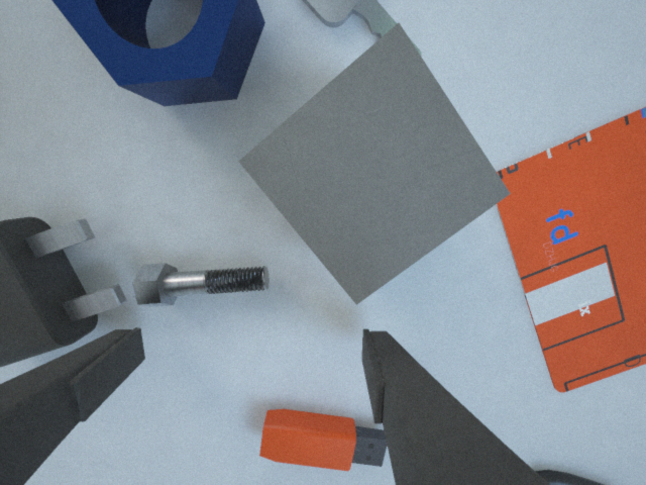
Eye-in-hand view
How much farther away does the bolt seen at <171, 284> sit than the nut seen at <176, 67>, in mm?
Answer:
22mm behind.
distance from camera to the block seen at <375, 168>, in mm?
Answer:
Roughly 56mm.
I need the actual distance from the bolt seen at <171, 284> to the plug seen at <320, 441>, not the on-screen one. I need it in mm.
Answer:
That's roughly 73mm.
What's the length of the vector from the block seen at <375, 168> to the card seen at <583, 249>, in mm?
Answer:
About 87mm.
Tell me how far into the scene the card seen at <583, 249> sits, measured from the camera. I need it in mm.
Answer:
It's 96mm away.
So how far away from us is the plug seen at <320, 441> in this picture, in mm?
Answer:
That's 102mm.
